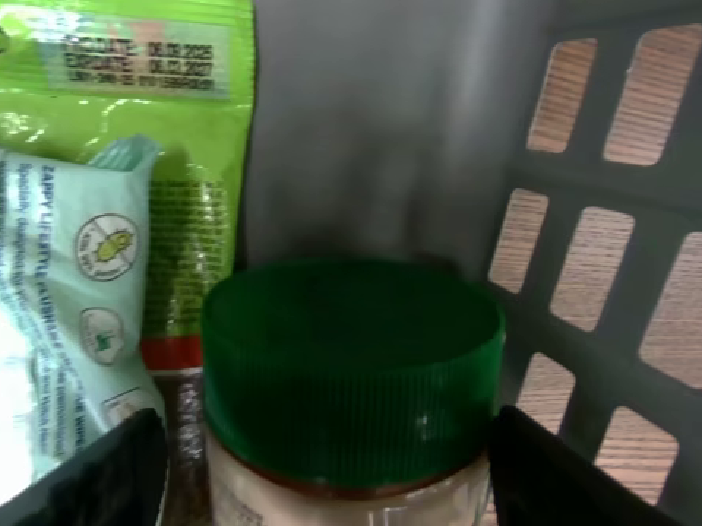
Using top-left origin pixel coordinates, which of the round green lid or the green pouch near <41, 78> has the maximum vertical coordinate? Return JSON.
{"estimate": "the round green lid"}

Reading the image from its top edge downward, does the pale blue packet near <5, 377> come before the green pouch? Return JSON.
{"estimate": "no"}

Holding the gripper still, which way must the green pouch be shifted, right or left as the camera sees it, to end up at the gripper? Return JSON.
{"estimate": "right"}

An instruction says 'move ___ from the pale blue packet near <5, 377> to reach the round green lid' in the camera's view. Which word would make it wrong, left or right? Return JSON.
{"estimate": "left"}

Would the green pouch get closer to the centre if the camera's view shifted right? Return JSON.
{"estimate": "no"}

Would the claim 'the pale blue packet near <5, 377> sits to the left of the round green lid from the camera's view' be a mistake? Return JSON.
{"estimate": "no"}

